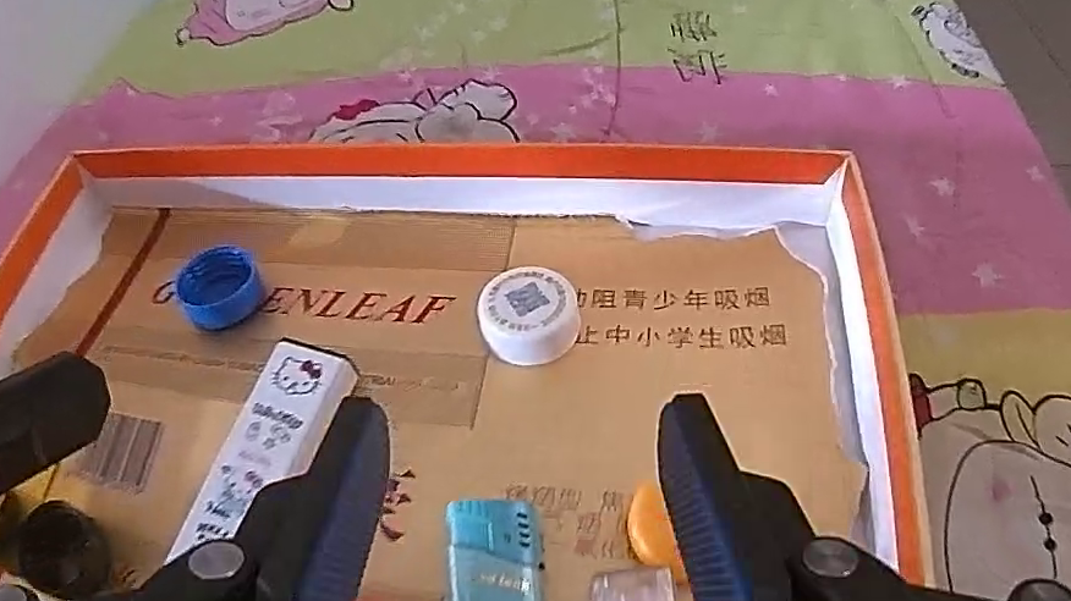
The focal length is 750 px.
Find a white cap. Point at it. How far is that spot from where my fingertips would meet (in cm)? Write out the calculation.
Where the fingertips would meet: at (537, 427), depth: about 12.9 cm
White cap: at (526, 313), depth: about 21.7 cm
Forward = object depth - fingertip depth = 21.7 - 12.9 = 8.8 cm
Right of the fingertips: about -0.2 cm
Down from the fingertips: about -1.0 cm
Distance = sqrt(forward^2 + right^2 + down^2) = sqrt(8.8^2 + (-0.2)^2 + (-1.0)^2) = 8.9 cm
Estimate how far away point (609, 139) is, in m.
0.293
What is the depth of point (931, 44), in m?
0.323
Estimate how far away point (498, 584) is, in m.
0.162
